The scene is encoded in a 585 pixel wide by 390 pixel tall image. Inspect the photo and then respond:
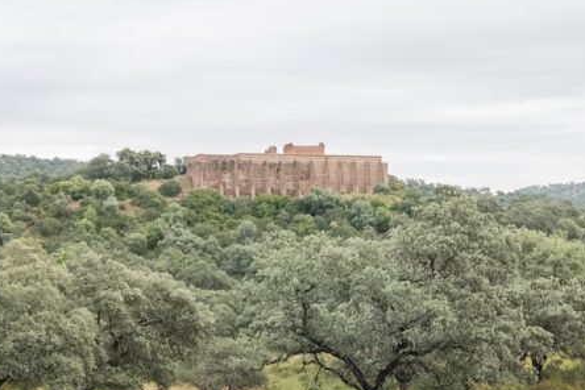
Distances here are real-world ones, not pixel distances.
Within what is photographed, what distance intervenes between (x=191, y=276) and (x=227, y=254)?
12.1 m

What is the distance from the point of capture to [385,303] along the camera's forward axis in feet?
102

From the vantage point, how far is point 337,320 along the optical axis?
3041 cm

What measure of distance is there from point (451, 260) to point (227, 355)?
13.8 metres

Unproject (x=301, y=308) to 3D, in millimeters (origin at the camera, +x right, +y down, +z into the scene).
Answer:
(360, 4570, 31914)

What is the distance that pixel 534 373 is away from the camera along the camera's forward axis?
3831 centimetres

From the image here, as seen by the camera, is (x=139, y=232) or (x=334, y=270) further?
(x=139, y=232)

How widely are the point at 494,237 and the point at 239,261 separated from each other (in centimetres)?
4141

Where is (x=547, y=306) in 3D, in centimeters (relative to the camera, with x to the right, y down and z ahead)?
(1125, 492, 3472)

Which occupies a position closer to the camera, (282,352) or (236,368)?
(282,352)

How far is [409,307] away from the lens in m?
29.7

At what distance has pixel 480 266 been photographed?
31.8 metres

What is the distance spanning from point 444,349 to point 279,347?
6648 mm

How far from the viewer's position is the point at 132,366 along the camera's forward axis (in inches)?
1377

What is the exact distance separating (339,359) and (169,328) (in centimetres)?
821

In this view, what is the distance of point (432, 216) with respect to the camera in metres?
33.0

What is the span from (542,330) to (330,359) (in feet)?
38.2

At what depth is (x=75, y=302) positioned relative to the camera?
34.1 meters

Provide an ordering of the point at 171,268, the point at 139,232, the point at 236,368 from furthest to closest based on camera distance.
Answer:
the point at 139,232 → the point at 171,268 → the point at 236,368

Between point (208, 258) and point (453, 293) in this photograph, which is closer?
point (453, 293)

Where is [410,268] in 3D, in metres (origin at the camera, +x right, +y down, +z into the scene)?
(4.79, 2.99, 32.35)

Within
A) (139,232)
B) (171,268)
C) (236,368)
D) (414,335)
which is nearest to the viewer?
(414,335)

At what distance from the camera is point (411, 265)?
32.4m
